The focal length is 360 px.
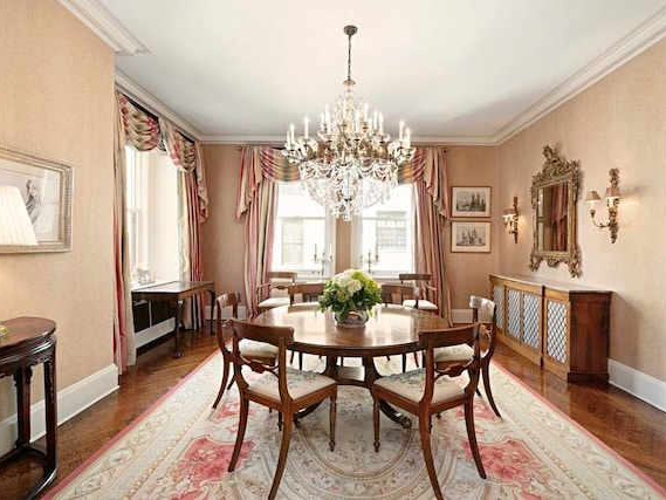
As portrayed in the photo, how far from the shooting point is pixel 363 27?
2.89m

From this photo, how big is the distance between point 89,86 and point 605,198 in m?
4.52

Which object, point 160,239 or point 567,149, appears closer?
point 567,149

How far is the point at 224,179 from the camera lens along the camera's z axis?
5844 mm

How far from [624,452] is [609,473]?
1.08ft

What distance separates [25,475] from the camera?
2.03 m

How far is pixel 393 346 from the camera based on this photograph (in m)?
2.10

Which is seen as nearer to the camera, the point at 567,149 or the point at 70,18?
the point at 70,18

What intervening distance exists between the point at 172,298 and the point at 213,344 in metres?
0.88

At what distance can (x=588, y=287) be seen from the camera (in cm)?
355

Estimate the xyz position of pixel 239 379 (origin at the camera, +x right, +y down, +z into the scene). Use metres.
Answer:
(-0.53, 0.74, 2.09)

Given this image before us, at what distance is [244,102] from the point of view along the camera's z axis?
4455 mm

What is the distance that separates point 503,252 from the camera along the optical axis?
5.52m

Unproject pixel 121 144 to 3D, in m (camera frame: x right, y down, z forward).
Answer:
(-2.10, -1.05, 3.68)

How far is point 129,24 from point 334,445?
3.49 meters

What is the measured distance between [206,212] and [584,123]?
509cm

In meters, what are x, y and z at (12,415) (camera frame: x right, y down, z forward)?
(-1.94, 1.00, 2.26)

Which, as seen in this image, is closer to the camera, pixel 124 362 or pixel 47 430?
pixel 47 430

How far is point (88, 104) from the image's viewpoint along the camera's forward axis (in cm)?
288

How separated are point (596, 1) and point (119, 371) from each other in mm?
5020

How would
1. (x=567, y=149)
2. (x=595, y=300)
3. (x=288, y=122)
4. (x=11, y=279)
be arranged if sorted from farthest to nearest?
(x=288, y=122) → (x=567, y=149) → (x=595, y=300) → (x=11, y=279)

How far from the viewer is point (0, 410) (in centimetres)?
219

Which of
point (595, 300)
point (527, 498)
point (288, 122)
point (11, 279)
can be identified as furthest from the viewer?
point (288, 122)
